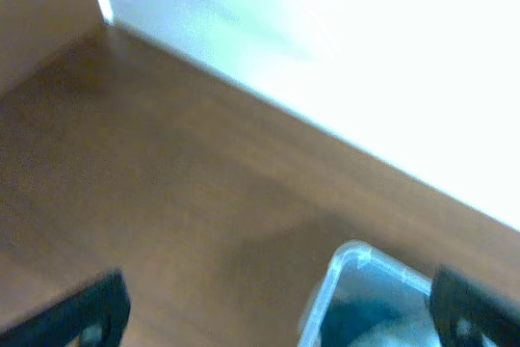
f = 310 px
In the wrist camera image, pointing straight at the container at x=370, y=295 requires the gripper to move down.
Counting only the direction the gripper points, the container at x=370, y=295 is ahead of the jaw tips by 20.3 cm.
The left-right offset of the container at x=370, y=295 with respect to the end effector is 10.6 cm right.
